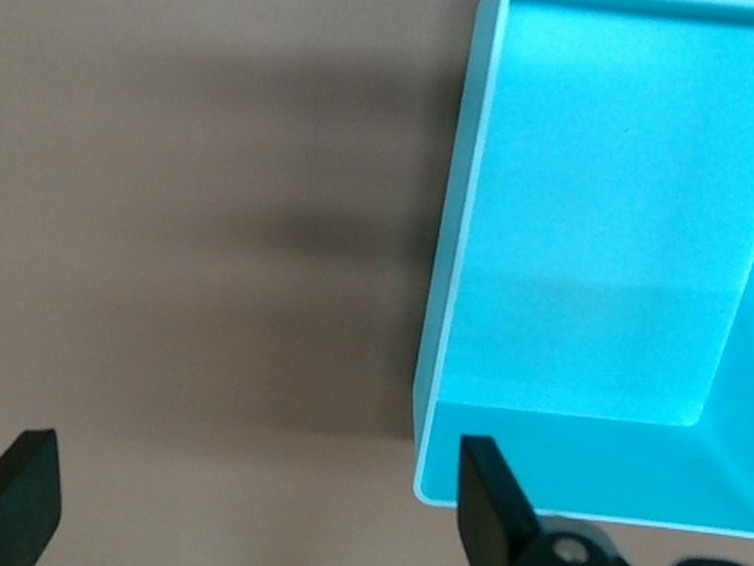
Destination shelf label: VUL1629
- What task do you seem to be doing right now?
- Possibly gripping or moving a container
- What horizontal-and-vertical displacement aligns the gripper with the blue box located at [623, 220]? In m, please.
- right: 0.232 meters and up: 0.013 meters
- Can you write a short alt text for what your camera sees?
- A bright blue open container sits on a plain brownish-grey surface, with black gripper fingers at the bottom edge.
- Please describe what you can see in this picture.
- An empty bright blue open-topped container fills much of the right side, resting on a plain brownish-grey surface with soft shadows to its left, and two black gripper fingers show along the bottom.
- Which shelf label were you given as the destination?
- The destination shelf label is VUL1629.
